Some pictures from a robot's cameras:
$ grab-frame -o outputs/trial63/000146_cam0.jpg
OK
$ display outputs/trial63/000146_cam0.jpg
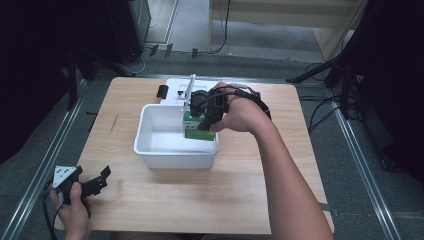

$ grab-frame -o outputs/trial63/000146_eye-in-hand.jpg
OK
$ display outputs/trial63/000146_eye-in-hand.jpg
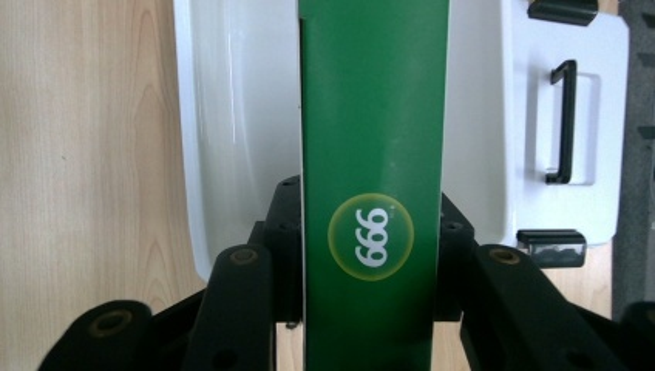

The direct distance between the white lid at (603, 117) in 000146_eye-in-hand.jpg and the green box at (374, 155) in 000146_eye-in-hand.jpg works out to 379 millimeters.
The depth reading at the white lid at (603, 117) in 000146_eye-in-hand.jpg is 330 millimeters.
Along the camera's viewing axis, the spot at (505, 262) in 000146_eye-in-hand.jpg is 72 millimeters out.
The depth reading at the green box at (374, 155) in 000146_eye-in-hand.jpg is 66 millimeters.
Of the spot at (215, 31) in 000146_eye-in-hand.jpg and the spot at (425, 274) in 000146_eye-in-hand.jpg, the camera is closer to the spot at (425, 274) in 000146_eye-in-hand.jpg.
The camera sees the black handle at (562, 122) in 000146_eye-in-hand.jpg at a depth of 281 millimeters.
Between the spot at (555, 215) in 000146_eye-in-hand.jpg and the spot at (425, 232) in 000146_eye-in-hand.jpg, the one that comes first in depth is the spot at (425, 232) in 000146_eye-in-hand.jpg.
